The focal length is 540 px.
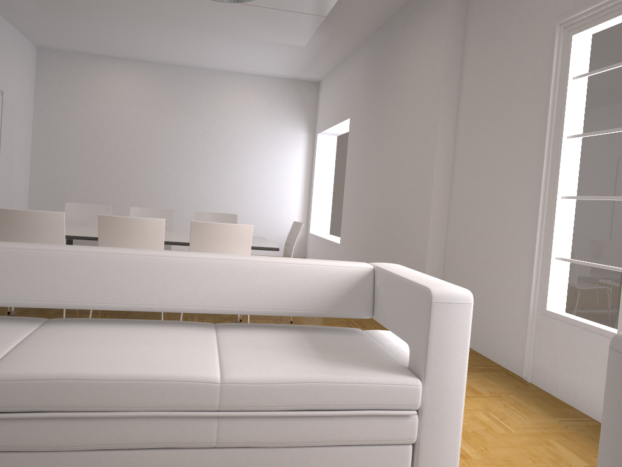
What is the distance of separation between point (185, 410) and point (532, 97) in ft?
11.0

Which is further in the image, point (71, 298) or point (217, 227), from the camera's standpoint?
point (217, 227)

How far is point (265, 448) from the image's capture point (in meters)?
1.92

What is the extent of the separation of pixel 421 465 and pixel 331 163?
8.81 meters

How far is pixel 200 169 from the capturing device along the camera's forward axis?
1031 centimetres

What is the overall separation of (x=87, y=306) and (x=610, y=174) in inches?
117

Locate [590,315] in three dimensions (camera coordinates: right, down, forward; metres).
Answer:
(1.72, 0.57, 3.31)

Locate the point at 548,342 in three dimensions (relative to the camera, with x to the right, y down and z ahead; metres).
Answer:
(1.59, 0.80, 3.60)

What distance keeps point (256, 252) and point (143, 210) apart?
478 centimetres

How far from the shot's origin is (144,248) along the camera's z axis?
159 inches

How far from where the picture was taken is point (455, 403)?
6.72 feet

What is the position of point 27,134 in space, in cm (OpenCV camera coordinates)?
(-497, -153, 945)

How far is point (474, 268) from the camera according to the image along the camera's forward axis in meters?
4.62

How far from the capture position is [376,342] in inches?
98.1

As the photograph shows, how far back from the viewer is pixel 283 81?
34.6 feet

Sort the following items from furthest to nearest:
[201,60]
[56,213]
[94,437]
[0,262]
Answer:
1. [201,60]
2. [56,213]
3. [0,262]
4. [94,437]

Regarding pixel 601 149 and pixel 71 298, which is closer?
pixel 71 298

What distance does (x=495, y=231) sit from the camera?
4.34 meters

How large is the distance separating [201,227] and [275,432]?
237 cm

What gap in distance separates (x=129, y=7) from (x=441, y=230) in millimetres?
4621

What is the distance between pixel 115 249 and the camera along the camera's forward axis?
2.44 metres

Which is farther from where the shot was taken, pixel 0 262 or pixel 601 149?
pixel 601 149

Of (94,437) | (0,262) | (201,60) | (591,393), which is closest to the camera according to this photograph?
(94,437)
